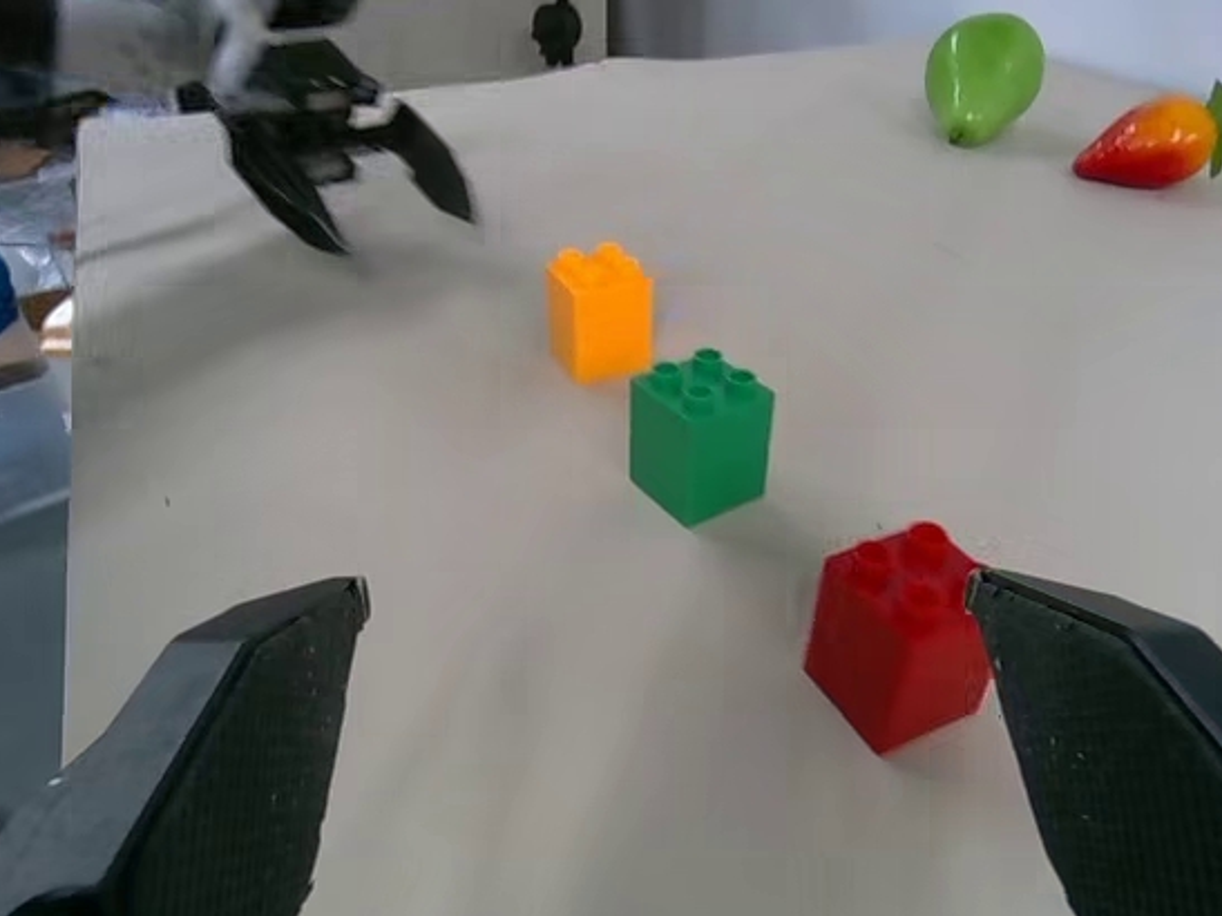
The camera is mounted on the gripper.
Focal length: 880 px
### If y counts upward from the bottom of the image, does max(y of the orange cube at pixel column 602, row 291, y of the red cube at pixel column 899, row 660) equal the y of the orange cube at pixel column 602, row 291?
yes

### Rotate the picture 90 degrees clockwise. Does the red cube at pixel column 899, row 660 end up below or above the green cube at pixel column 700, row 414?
below

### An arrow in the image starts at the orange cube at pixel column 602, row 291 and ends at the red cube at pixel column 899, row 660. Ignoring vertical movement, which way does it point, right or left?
right

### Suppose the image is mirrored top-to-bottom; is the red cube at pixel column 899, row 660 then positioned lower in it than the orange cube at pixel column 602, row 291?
no

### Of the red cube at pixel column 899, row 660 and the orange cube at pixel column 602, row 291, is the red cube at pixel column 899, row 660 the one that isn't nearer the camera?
no

